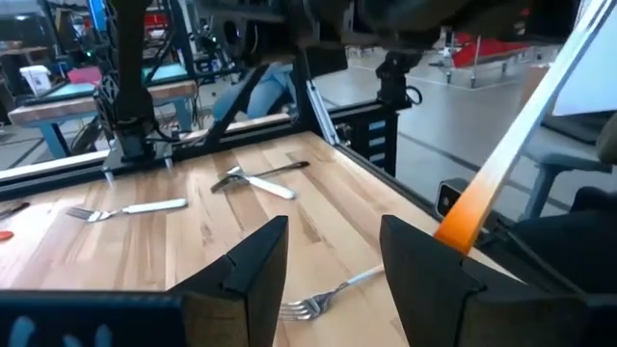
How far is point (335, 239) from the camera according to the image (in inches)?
14.61

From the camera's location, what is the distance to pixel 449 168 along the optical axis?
91.53 inches

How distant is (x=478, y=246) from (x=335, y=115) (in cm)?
47.9

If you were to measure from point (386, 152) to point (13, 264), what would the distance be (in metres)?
0.725

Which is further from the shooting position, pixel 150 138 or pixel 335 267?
pixel 150 138

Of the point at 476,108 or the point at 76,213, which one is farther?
the point at 476,108

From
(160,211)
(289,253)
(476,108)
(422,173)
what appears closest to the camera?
(289,253)

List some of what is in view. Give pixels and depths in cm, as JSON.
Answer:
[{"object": "silver fork", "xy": [328, 293], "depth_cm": 29.7}]

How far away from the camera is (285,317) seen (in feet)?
0.921

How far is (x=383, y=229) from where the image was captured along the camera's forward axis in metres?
0.101

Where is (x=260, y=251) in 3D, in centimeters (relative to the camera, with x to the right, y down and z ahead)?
(-1.2, 1.8, 7.6)

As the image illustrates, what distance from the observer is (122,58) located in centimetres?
47.1

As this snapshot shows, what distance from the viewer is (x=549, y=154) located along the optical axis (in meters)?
0.683

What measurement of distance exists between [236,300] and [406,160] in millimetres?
2567

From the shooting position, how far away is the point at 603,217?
53.6 cm

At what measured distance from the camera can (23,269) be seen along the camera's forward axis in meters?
0.376

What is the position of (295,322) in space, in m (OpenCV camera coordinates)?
(-0.013, 0.129, 0.275)

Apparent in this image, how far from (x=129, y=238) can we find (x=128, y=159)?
0.832 feet
